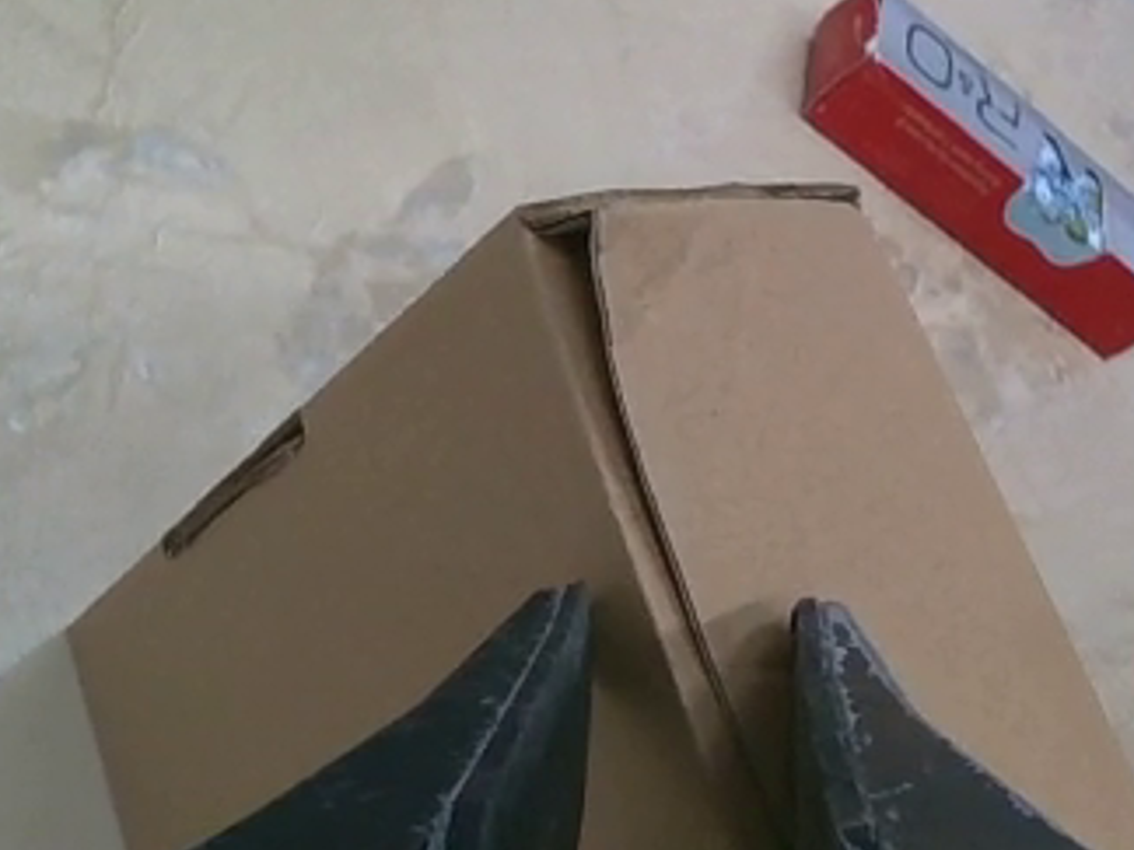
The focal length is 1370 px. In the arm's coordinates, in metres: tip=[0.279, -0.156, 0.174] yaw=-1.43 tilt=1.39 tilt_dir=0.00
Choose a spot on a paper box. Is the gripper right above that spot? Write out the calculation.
Paper box: at (673, 404)
Where the gripper would land: (684, 624)
Gap right in the picture ~ -0.007 m
Gap up in the picture ~ 0.021 m
Picture right, in the arm's axes = (cos(yaw), sin(yaw)) = (cos(-1.43), sin(-1.43)) = (0.140, -0.990)
Picture up, in the arm's axes = (-sin(yaw), cos(yaw)) = (0.990, 0.140)
Move = gap right * picture right + gap up * picture up = -0.007 * (0.140, -0.990) + 0.021 * (0.990, 0.140) = (0.020, 0.010) m
Goal = tip + move = (0.279, -0.156) + (0.020, 0.010) = (0.299, -0.146) m
Length of the move = sqrt(0.020**2 + 0.010**2) = 0.022 m
Lined up (within 0.02 m)? 0.022 >= 0.02, so no
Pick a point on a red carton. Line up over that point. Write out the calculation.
Red carton: at (904, 99)
Where the gripper would land: (684, 624)
Gap right in the picture ~ 0.200 m
Gap up in the picture ~ 0.288 m
Picture right, in the arm's axes = (cos(yaw), sin(yaw)) = (cos(-1.43), sin(-1.43)) = (0.140, -0.990)
Picture up, in the arm's axes = (-sin(yaw), cos(yaw)) = (0.990, 0.140)
Move = gap right * picture right + gap up * picture up = 0.200 * (0.140, -0.990) + 0.288 * (0.990, 0.140) = (0.313, -0.158) m
Goal = tip + move = (0.279, -0.156) + (0.313, -0.158) = (0.592, -0.314) m
Length of the move = sqrt(0.313**2 + (-0.158)**2) = 0.351 m
Already lined up (within 0.02 m)? 0.351 >= 0.02, so no
